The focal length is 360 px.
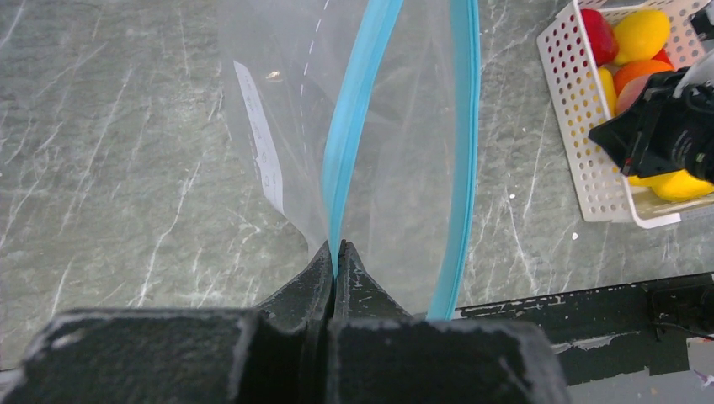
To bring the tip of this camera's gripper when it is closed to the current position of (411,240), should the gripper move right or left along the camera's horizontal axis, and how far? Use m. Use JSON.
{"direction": "right", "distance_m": 0.074}

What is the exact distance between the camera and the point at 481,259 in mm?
463

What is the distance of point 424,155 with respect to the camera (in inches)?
18.21

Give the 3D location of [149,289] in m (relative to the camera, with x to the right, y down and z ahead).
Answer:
(-0.224, 0.093, 0.390)

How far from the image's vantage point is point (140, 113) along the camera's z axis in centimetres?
40.6

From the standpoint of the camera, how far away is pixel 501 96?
0.49 meters

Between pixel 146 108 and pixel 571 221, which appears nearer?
pixel 146 108

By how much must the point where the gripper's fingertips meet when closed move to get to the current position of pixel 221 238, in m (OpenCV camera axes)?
(-0.146, 0.021, 0.260)

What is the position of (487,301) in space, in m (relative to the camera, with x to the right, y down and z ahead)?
(0.167, 0.123, 0.459)

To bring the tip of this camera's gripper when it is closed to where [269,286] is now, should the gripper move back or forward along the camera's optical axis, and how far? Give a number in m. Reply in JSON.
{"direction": "forward", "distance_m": 0.264}

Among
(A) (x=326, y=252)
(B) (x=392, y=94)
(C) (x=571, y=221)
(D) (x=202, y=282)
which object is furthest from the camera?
(C) (x=571, y=221)

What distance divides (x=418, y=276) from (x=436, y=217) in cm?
7.7

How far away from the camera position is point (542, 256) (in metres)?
0.48

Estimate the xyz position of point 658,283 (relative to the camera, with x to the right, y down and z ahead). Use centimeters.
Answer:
(42.5, 11.1, 50.6)

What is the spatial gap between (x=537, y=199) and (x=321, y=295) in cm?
47.1

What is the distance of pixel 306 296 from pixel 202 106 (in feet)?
1.30

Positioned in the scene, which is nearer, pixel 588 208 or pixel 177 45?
pixel 177 45

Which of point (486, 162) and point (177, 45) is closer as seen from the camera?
point (177, 45)

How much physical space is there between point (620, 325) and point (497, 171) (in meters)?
0.27

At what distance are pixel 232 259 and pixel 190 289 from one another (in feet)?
0.18

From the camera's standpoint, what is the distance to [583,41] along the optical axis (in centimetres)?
43.8

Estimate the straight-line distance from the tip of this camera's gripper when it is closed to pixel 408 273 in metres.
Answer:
0.31

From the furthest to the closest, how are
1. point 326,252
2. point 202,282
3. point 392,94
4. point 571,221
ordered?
point 571,221 → point 392,94 → point 202,282 → point 326,252

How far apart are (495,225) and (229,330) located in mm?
479

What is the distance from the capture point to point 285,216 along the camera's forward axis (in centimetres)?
42.2

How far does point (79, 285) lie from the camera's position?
1.242ft

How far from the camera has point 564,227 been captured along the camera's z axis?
1.604 feet
